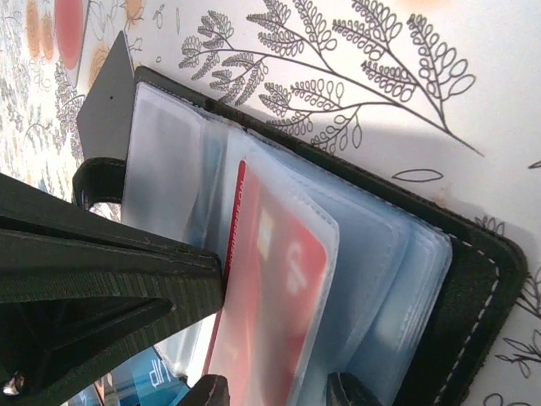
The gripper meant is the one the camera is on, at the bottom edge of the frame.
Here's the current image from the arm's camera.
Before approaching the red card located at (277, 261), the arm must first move 0.1 in to the left and 0.9 in up.
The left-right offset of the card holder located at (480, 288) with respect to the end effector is 1.4 in to the right.
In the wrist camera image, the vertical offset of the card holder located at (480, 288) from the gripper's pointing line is 1.2 in up.
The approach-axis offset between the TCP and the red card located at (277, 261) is 0.7 in.
